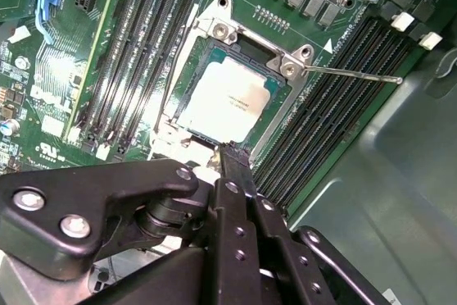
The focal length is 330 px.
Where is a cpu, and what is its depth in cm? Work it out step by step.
Pixel: (228, 102)
Opposite edges: (208, 137), (246, 67)
Size in pixels = √((246 - 208)² + (137 - 67)²) = 80 px
Physical size ≈ 4.8 cm
Depth = focal length × physical size / size in pixels = 330 × 4.8 / 80 = 19.8 cm
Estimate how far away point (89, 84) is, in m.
0.180
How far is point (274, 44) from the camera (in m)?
0.187
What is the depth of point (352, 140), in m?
0.218
